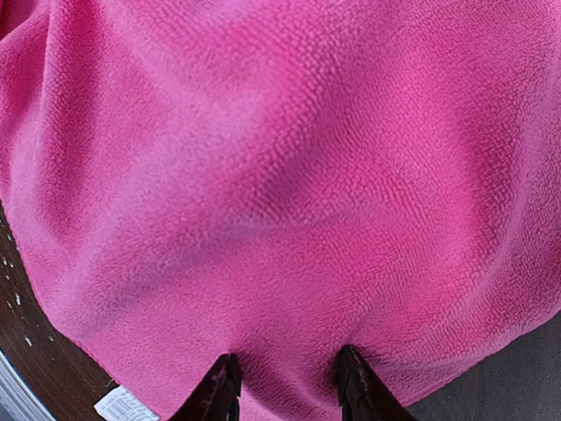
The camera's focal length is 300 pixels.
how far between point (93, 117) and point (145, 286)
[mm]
58
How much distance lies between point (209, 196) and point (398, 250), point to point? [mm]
54
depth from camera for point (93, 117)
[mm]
80
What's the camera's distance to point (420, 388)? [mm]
92
